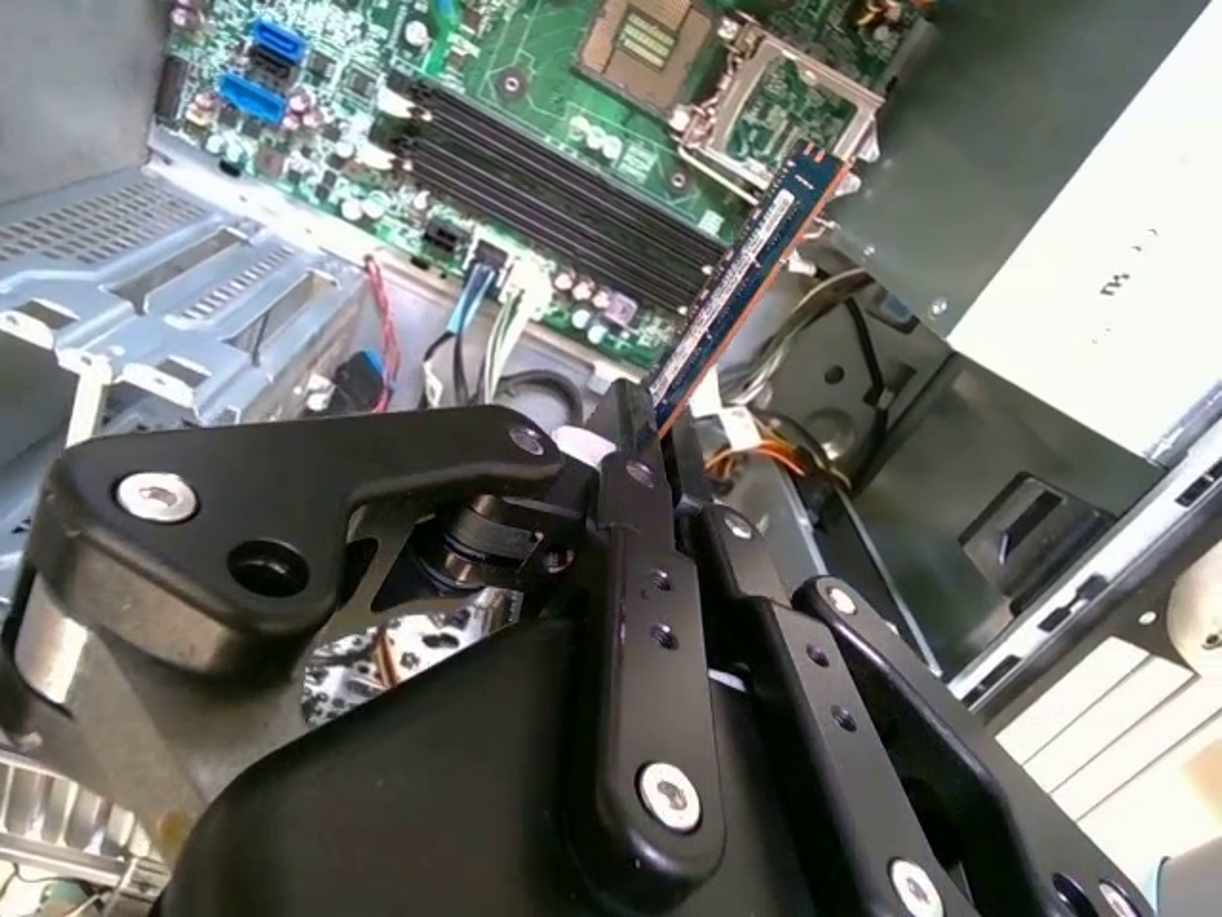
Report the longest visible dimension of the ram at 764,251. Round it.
5 cm.
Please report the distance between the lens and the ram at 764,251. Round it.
13 cm.
